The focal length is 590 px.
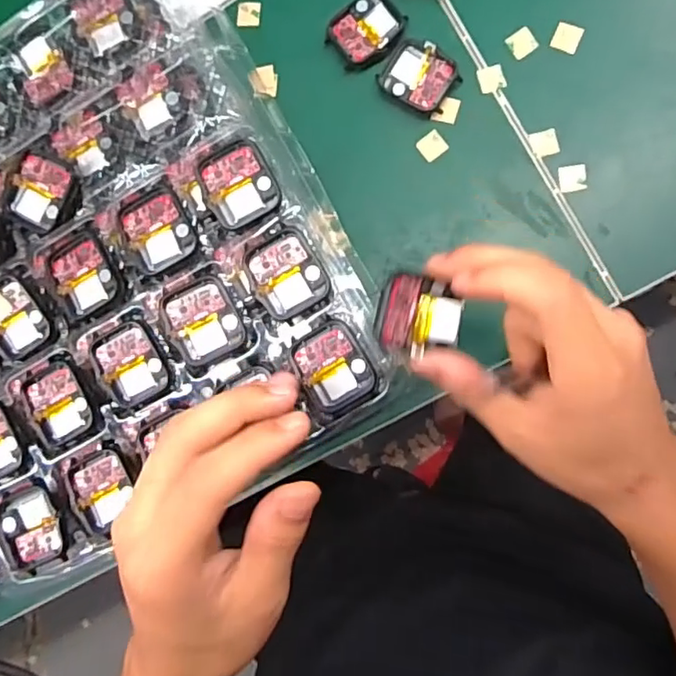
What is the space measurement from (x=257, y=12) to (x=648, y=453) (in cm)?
35.8

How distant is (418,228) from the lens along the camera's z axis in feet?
1.24

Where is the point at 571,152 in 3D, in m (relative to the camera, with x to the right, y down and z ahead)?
(0.143, -0.114, 0.360)

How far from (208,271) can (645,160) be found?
10.43 inches

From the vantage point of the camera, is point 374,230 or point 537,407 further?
point 374,230

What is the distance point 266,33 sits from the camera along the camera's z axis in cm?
39.5

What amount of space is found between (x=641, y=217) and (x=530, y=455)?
0.573 feet

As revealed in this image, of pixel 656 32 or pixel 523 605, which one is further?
pixel 523 605

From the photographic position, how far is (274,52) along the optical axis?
39.2cm

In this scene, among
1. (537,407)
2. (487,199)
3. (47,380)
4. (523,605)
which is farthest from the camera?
(523,605)

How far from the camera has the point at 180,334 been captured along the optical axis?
317 mm

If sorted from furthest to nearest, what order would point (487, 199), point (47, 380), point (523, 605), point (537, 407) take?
1. point (523, 605)
2. point (487, 199)
3. point (47, 380)
4. point (537, 407)

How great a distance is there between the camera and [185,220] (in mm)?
321

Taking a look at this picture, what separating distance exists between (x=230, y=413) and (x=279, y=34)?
27.9cm

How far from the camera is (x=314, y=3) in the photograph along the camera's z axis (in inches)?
15.20

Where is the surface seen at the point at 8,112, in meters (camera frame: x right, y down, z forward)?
(-0.196, -0.134, 0.349)

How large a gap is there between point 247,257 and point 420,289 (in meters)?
0.10

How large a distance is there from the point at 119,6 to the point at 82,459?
26.2cm

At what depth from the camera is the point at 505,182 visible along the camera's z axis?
368 millimetres

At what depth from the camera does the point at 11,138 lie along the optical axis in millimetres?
346

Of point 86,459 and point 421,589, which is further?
point 421,589

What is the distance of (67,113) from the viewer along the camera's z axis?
13.41 inches

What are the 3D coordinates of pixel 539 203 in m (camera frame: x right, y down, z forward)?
(0.124, -0.083, 0.363)
